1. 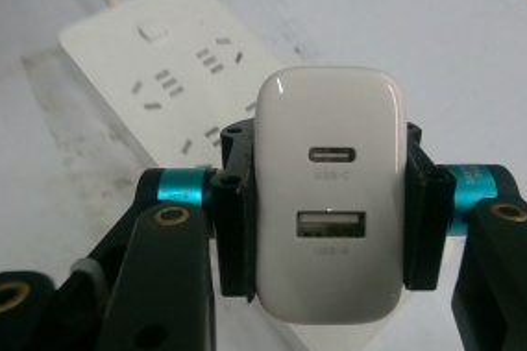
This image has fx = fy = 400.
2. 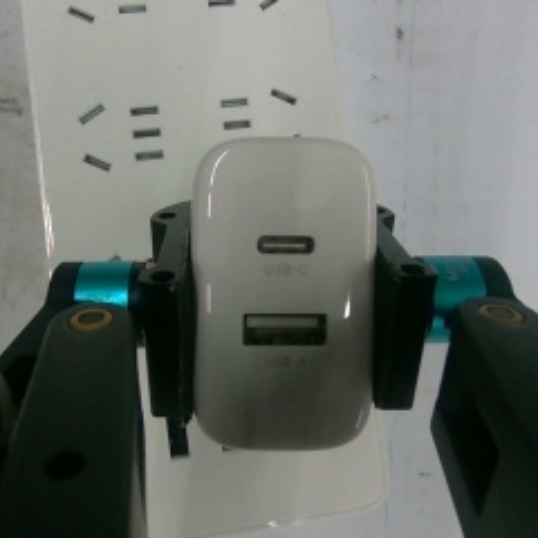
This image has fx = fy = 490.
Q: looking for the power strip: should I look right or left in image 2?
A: left
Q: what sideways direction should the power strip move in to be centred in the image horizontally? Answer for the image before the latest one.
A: right
